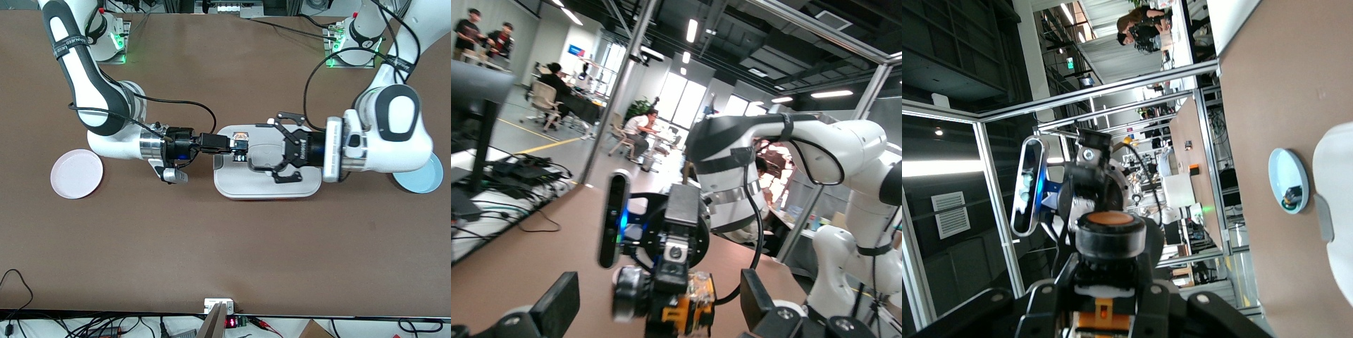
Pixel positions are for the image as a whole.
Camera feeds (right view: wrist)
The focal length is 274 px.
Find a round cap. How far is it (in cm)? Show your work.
Location: (1110, 220)
Opposite edges: (1087, 218), (1133, 218)
Size in pixels = 1133 - 1087 = 46 px
Actual size ≈ 2.5 cm
Distance from the camera = focal length * actual size / size in pixels = 274 * 2.5 / 46 = 14.9 cm
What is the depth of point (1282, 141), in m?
0.77
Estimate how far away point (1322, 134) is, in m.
0.58
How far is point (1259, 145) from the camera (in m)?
0.94
